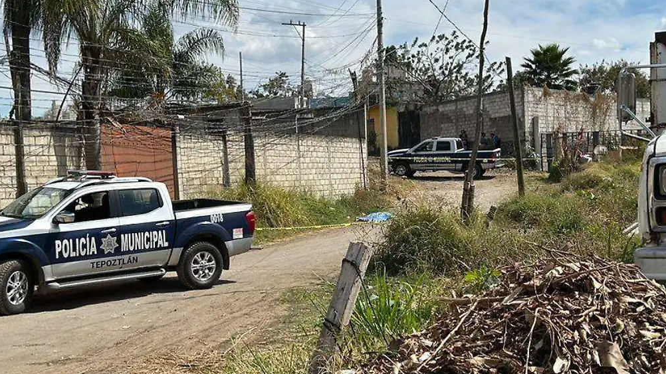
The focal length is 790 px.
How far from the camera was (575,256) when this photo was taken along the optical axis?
4374mm

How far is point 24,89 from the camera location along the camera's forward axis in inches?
561

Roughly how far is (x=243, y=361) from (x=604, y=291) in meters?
2.62

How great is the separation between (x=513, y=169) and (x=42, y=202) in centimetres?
2691

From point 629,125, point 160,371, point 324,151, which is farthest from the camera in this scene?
point 629,125

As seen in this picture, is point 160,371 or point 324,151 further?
point 324,151

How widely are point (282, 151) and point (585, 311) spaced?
60.5 ft

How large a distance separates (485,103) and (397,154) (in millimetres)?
7387

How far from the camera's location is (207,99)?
93.9 feet

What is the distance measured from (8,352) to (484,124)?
33178 mm

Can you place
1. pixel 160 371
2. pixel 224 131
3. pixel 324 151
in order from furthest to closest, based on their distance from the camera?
1. pixel 324 151
2. pixel 224 131
3. pixel 160 371

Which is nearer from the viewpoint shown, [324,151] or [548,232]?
[548,232]

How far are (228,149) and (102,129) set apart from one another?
4384 millimetres

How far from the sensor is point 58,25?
14.3 metres

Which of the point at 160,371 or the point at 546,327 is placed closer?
the point at 546,327

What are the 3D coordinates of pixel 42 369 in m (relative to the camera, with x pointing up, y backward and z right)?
(-1.67, -7.21, -2.65)

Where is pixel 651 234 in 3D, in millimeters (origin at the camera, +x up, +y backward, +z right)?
(-297, -4816, 1965)

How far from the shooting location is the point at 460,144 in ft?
112

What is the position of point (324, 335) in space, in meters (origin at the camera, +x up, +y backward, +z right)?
(-0.87, -4.60, -0.05)

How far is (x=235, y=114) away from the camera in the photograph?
68.2 ft

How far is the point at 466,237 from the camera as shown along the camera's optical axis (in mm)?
9586

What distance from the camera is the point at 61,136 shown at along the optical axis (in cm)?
1525

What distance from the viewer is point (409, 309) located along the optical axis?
5317 millimetres
